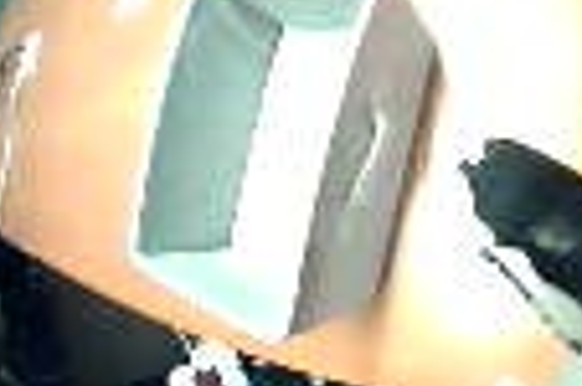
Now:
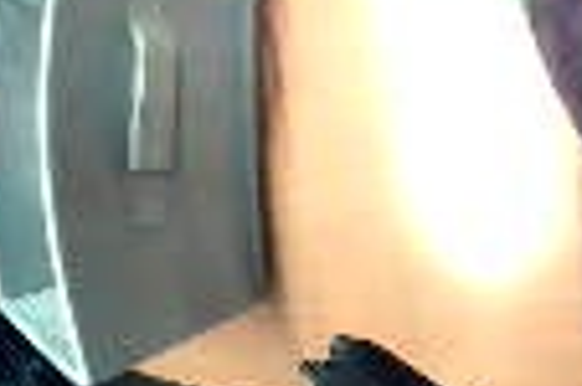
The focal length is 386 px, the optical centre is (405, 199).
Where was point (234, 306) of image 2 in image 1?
[357, 300]
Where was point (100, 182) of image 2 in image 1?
[333, 204]
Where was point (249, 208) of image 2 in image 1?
[383, 236]
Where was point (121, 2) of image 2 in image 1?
[370, 90]
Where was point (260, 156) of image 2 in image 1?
[397, 203]
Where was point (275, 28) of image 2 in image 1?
[432, 122]
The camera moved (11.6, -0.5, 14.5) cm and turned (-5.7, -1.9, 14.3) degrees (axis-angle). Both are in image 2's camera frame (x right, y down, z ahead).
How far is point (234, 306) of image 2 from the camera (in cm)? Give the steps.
Match in image 1: (357, 300)
Lens distortion: too large to triangulate
Depth ≈ 27.3 cm
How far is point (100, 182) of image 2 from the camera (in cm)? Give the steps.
Match in image 1: (333, 204)
Lens distortion: too large to triangulate
Depth ≈ 17.7 cm
